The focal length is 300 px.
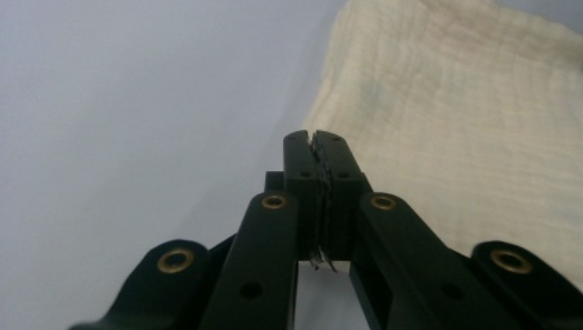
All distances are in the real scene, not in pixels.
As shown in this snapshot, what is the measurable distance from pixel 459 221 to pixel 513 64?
0.115m

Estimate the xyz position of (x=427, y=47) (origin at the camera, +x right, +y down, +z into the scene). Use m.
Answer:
(0.080, -0.069, 0.175)

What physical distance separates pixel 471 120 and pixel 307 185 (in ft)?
0.408

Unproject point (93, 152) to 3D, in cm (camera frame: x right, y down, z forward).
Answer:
(-9.0, -0.6, 13.5)

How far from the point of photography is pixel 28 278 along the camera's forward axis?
113mm

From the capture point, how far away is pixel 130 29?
0.164 m

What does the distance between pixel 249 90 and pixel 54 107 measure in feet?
0.308

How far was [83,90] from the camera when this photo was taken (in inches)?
5.81

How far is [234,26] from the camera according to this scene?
0.169 meters

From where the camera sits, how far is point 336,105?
0.445 feet

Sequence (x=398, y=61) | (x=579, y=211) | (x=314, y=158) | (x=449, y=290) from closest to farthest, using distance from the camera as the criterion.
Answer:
(x=449, y=290)
(x=314, y=158)
(x=579, y=211)
(x=398, y=61)

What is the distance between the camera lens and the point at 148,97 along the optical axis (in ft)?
0.485

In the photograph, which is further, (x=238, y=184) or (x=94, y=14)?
(x=94, y=14)

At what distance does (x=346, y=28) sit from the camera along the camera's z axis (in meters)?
0.167

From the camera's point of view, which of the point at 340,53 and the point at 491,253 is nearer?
the point at 491,253

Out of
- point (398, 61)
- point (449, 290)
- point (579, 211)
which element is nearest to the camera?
point (449, 290)

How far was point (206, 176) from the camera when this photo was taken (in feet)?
0.436

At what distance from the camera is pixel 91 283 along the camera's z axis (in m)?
0.113

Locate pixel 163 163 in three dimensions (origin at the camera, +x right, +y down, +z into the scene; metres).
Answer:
(-0.057, -0.001, 0.134)

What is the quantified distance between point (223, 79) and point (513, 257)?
139mm

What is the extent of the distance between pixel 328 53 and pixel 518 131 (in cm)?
11.1

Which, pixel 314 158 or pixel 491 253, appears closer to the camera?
pixel 491 253

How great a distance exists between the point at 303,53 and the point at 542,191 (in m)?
0.134
